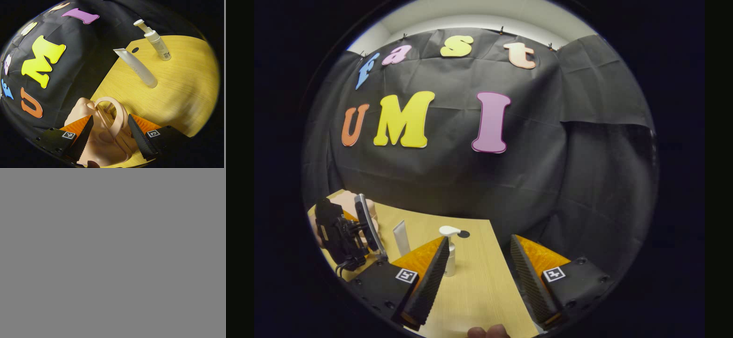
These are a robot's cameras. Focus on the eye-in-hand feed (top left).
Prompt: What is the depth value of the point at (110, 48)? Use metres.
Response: 0.420m

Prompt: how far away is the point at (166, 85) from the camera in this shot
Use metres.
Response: 0.192m

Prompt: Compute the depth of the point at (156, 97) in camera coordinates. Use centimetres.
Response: 20.1cm

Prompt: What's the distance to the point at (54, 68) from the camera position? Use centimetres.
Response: 33.5cm

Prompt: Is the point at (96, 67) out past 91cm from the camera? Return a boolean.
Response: false

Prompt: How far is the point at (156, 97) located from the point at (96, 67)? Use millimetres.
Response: 369mm

